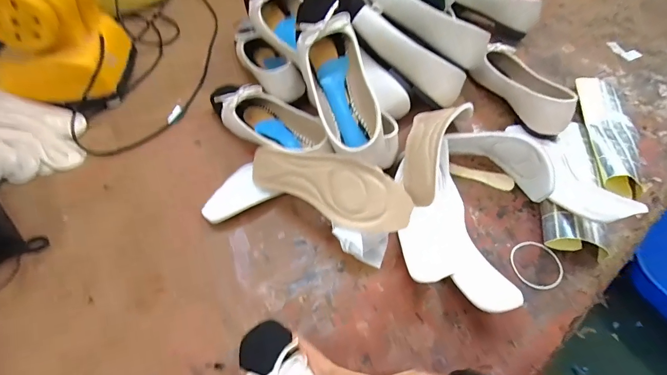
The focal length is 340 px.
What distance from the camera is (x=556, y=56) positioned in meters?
0.710

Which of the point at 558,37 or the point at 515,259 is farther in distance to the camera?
the point at 558,37

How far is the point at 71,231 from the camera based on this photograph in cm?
45.9

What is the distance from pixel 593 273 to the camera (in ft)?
1.431

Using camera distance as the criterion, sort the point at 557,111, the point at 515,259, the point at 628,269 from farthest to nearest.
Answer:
the point at 628,269, the point at 557,111, the point at 515,259

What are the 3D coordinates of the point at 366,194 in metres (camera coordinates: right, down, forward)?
(0.041, 0.009, 0.425)

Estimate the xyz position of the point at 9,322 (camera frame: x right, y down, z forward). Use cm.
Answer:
(-36.9, 15.3, 39.1)

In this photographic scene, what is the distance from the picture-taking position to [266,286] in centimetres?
42.7

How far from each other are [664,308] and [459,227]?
1.036 metres

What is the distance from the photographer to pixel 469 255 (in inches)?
17.22

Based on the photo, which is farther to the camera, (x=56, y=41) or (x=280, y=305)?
(x=56, y=41)

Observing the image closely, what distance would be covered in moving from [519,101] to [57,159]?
752 millimetres

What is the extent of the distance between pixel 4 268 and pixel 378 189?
47.0cm

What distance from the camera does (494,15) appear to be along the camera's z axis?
715 millimetres

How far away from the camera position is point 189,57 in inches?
27.77

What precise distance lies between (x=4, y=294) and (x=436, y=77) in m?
0.651

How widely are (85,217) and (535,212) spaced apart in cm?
63.2

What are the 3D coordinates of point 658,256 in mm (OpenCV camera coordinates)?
(1134, 241, 1200)

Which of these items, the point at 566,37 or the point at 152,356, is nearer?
the point at 152,356

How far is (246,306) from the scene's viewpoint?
1.354 ft

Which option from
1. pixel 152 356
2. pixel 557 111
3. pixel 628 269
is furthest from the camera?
pixel 628 269

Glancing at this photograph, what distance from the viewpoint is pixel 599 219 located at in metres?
0.414

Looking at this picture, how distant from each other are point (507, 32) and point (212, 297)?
0.749 metres
